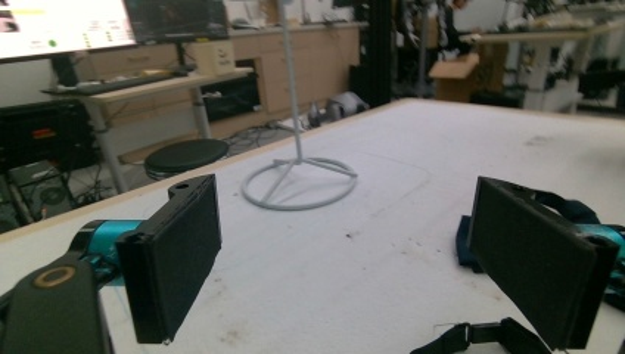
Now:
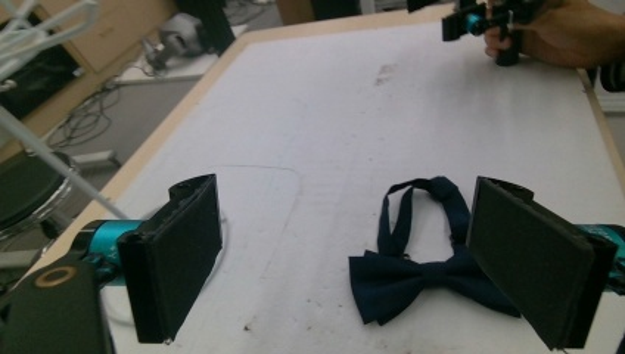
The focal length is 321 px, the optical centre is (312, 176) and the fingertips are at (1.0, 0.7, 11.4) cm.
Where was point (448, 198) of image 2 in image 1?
[581, 217]
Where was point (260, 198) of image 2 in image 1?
[388, 176]
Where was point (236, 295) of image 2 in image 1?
[347, 217]
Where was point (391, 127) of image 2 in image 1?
[531, 170]
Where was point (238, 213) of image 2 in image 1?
[366, 178]
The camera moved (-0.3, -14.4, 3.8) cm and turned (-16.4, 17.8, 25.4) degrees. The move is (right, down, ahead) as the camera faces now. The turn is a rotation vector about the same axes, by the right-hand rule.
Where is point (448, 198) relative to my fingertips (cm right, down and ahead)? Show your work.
Match in image 1: (581, 217)
Lens distortion: small
With the camera's turn undone = (581, 217) rotated by (16.4, -17.8, -25.4) degrees = (428, 43)
Shift in y = 43 - 198 = -155 px
Pixels from centre = 43 - 176 = -133 px
Depth = (focal length * move down - pixels from centre * move ahead) / shift = (321 * (-14.4) - (-133) * 3.8) / (-155) = (-4622.4 - (-505.4)) / (-155) = -4117 / (-155) = 26.6 cm
Right of the camera = (x - centre x) * depth / focal length = (448 - 312) * 26.6 / 321 = 11.3 cm
Down from the camera = (y - centre y) * depth / focal length = (198 - 176) * 26.6 / 321 = 1.8 cm
Offset = (right, down, depth) - fingertips = (11.3, 1.8, 26.6) - (1.0, 0.7, 11.4) = (10.3, 1.1, 15.2) cm
Is that point where the fingertips would close? no
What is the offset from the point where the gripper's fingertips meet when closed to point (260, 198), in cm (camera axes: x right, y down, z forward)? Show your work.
Match in image 1: (388, 176)
Lens distortion: small
With the camera's turn undone = (388, 176) rotated by (16.4, -17.8, -25.4) degrees = (262, 73)
Shift in y = 73 - 198 = -125 px
Pixels from centre = 73 - 176 = -103 px
Depth = (focal length * move down - pixels from centre * move ahead) / shift = (321 * (-14.4) - (-103) * 3.8) / (-125) = (-4622.4 - (-391.4)) / (-125) = -4231 / (-125) = 33.8 cm
Right of the camera = (x - centre x) * depth / focal length = (260 - 312) * 33.8 / 321 = -5.5 cm
Down from the camera = (y - centre y) * depth / focal length = (198 - 176) * 33.8 / 321 = 2.3 cm
Offset = (right, down, depth) - fingertips = (-5.5, 2.3, 33.8) - (1.0, 0.7, 11.4) = (-6.5, 1.6, 22.4) cm
Is that point where the fingertips would close? no
